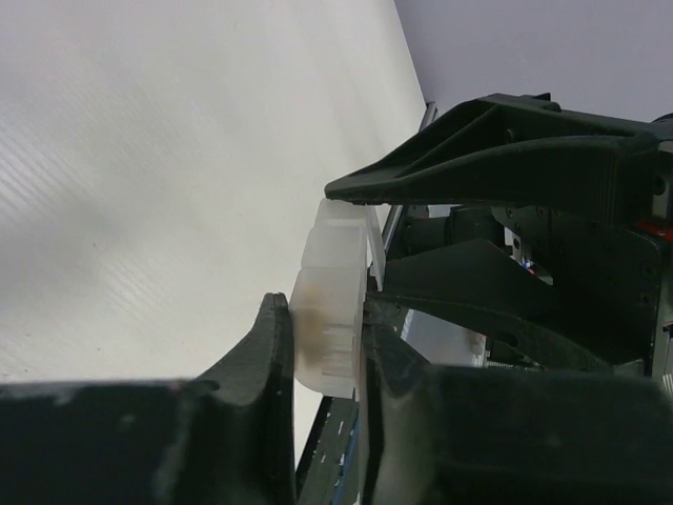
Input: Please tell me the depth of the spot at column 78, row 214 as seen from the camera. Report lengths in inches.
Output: 8.3 in.
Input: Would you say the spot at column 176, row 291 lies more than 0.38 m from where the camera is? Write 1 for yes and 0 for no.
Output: 0
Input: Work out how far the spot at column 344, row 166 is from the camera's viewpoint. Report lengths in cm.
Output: 45.4 cm.
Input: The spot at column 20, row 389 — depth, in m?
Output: 0.034 m.
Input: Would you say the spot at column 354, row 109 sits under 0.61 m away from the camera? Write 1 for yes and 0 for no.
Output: 1
